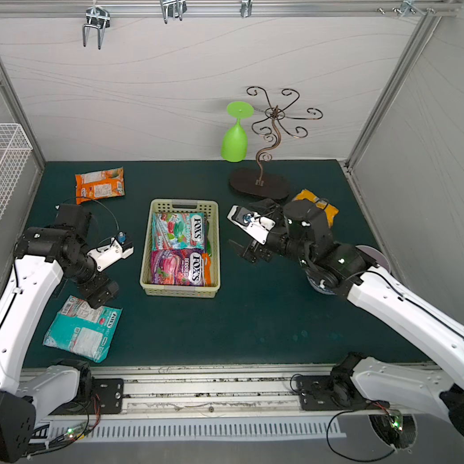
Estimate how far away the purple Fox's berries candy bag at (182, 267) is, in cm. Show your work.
Physical size ≈ 10.8 cm
Edge pixels: (182, 248), (182, 286)
Size in the image = 286 - 248 = 38 px
Focal length ≈ 330 px
Depth = focal length × physical size / size in the image = 330 × 10.8 / 38 = 93.8 cm
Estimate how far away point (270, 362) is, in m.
0.80
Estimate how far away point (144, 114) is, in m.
1.11
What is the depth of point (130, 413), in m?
0.73
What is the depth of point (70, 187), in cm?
116.1
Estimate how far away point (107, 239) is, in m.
0.67
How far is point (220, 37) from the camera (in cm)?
91.8
